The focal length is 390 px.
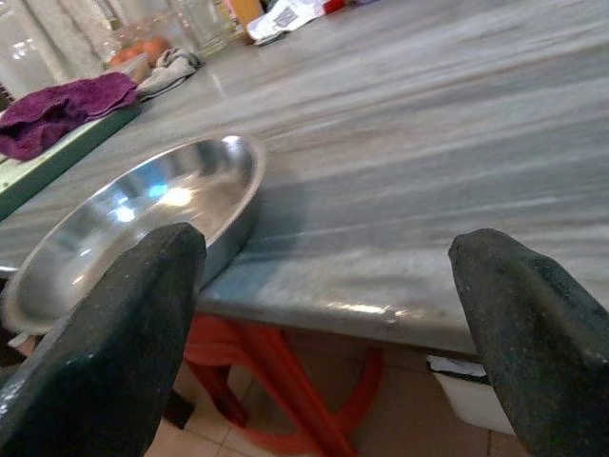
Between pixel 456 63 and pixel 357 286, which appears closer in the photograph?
pixel 357 286

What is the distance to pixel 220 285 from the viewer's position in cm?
18.6

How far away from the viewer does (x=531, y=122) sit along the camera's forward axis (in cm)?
18.2

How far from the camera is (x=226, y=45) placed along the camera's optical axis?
0.740 metres

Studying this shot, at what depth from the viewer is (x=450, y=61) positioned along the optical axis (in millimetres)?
273

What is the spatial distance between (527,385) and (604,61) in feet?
0.671

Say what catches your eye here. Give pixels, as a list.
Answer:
- bowl (142, 228)

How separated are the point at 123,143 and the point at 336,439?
0.623m

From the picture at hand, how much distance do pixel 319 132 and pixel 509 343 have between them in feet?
0.706

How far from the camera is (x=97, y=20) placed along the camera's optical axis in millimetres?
960

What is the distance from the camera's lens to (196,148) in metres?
0.273

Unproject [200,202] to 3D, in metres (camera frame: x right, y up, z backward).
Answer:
(-0.069, 0.015, -0.257)

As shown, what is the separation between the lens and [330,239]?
17.6 centimetres

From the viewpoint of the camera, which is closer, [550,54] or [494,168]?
[494,168]

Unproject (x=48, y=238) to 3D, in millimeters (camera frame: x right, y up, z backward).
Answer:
(-168, -9, -251)

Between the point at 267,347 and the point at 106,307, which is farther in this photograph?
the point at 267,347

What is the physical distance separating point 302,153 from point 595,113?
15.6 cm

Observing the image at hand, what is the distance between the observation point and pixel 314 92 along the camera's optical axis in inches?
13.29
